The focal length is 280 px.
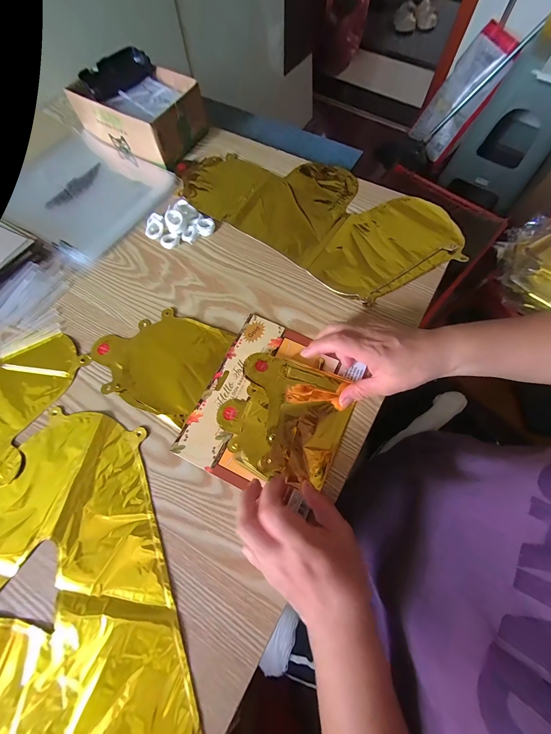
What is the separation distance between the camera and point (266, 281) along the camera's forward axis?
39.1 centimetres

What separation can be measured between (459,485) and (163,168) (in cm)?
61.3

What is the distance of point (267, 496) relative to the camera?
229 mm

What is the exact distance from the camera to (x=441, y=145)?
155.7 centimetres

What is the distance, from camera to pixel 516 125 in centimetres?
149.0

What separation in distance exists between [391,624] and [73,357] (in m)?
0.473

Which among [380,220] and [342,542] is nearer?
[342,542]

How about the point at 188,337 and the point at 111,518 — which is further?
the point at 188,337

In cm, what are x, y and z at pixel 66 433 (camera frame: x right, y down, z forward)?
(-24.0, 7.6, 32.2)

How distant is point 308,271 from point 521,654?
384 millimetres

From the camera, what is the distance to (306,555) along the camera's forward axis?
0.214 m

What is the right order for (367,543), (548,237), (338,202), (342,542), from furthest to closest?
(548,237), (338,202), (367,543), (342,542)

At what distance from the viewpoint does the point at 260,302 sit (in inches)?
14.93

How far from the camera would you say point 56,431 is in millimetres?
324

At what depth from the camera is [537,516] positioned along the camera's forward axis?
0.180 m

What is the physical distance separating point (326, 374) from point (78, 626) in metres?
0.338

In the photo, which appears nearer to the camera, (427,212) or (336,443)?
(336,443)

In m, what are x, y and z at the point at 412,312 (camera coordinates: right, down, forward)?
(0.179, -0.071, 0.366)

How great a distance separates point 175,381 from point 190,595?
216 mm

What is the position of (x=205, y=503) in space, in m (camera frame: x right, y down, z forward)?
(-0.072, 0.142, 0.292)

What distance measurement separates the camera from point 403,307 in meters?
0.369

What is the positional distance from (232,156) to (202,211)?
0.421ft

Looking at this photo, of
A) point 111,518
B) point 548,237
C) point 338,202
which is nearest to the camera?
point 111,518
